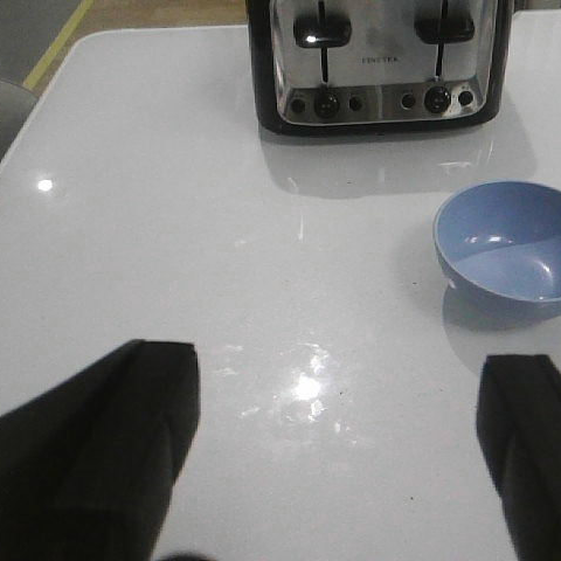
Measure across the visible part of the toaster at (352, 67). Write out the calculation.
Real size ≈ 25.9 cm
Edge pixels: (253, 67), (504, 67)
Apparent size = 504 - 253 = 251 px
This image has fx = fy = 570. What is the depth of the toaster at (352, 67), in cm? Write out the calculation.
Distance = focal length · real size / apparent size = 570 · 25.9 / 251 = 58.8 cm
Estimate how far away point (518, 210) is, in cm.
49.6
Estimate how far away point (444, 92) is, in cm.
59.7
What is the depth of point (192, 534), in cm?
35.2
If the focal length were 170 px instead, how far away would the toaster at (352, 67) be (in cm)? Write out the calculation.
Distance = focal length · real size / apparent size = 170 · 25.9 / 251 = 17.5 cm
